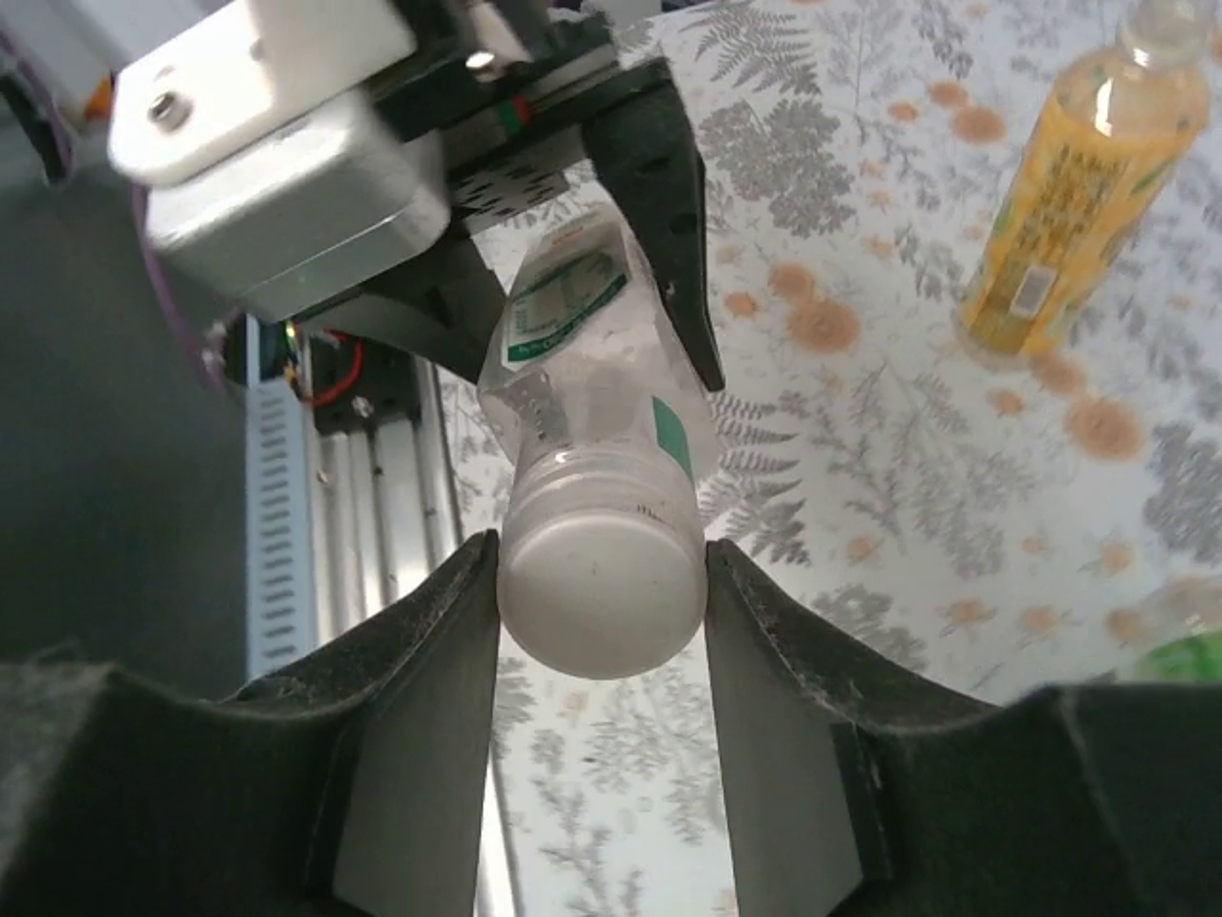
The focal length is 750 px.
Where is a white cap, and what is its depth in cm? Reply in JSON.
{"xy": [600, 583], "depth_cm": 13.4}
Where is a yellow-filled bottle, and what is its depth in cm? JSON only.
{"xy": [1127, 109], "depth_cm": 30.8}
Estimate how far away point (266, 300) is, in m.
0.127
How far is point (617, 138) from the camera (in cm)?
15.9
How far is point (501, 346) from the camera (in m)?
0.217
